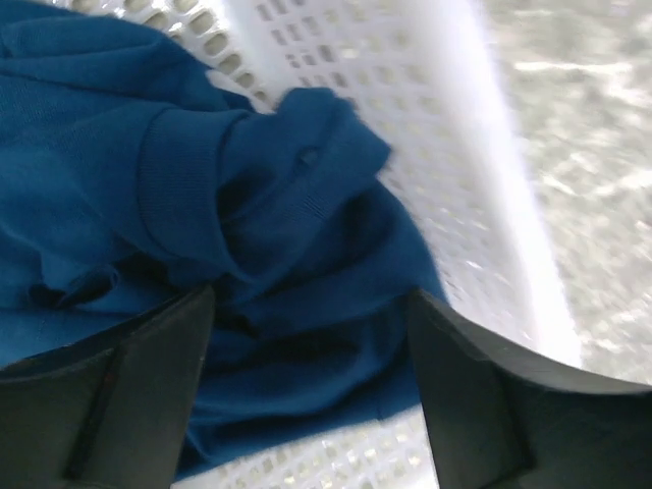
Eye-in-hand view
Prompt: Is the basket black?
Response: No, it's white.

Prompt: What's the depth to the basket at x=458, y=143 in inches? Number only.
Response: 9.3

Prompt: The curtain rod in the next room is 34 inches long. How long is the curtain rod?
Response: The curtain rod is 34 inches long.

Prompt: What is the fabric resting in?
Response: It is resting in a white plastic basket with holes in it.

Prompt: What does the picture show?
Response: A gripper with two dark fingers is over a crumpled blue garment in a white perforated basket, with a mottled grey surface beside it.

